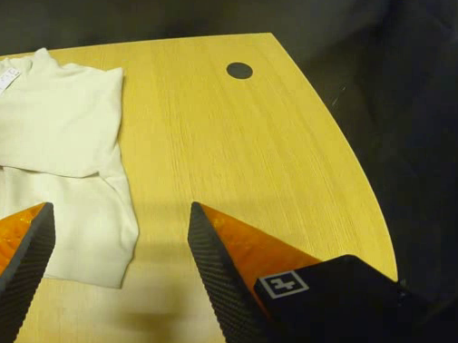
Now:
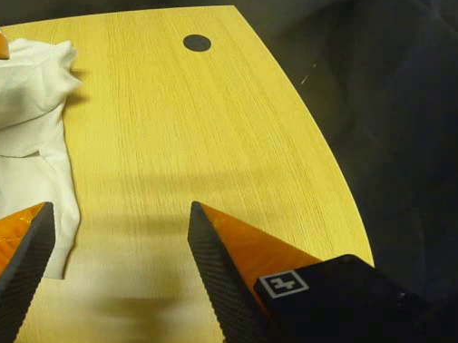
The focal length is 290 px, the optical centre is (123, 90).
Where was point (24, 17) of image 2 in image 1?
[74, 42]
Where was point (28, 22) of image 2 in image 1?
[78, 47]
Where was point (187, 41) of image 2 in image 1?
[230, 68]
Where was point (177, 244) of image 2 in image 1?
hidden
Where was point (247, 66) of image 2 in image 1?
[286, 92]
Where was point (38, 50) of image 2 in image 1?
[89, 75]
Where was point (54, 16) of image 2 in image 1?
[102, 41]
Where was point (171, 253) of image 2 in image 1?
hidden
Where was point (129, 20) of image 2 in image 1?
[174, 46]
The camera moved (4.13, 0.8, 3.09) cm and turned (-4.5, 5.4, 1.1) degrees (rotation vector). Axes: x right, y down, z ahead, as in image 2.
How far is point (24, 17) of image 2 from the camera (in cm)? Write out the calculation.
Match in image 1: (74, 42)
Lens distortion: too large to triangulate
Depth ≈ 64.1 cm
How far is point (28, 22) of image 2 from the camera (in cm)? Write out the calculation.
Match in image 1: (78, 47)
Lens distortion: too large to triangulate
Depth ≈ 65.4 cm
